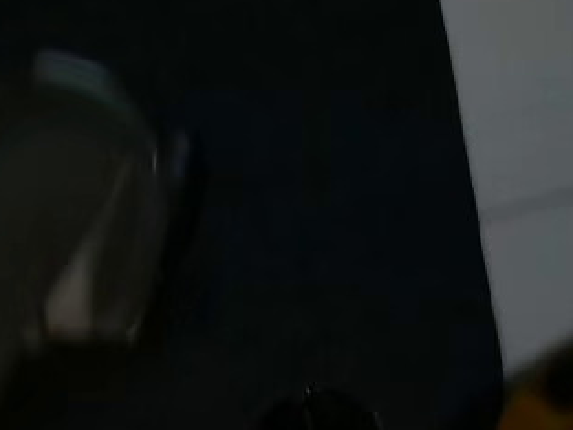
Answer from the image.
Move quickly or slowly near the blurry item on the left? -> Slowly
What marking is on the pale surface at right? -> a faint darker line
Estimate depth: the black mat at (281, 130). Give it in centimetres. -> 61.5 cm
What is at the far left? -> a blurry, see-through-looking object
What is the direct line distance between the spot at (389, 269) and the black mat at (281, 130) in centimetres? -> 15.1 cm
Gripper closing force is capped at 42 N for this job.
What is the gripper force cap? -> The gripper force is capped at 42 N.
